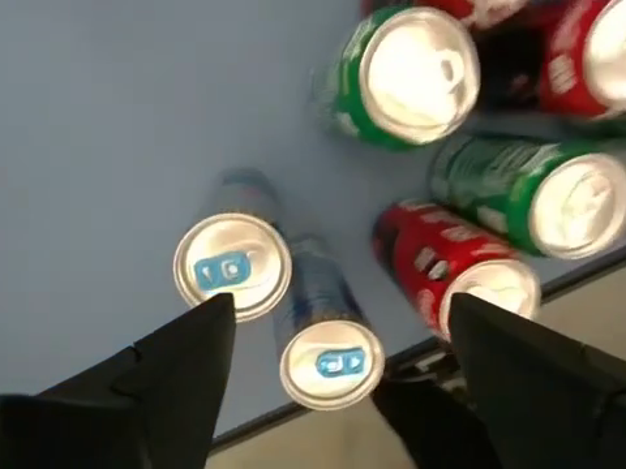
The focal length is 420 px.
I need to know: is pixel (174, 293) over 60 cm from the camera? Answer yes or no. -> no
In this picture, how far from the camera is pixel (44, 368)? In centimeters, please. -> 32.7 cm
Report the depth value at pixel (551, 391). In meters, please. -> 0.071 m
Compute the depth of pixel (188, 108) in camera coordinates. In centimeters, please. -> 28.5 cm
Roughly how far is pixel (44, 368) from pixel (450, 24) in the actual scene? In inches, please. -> 14.4 in
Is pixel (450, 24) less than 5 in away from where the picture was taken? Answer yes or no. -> no
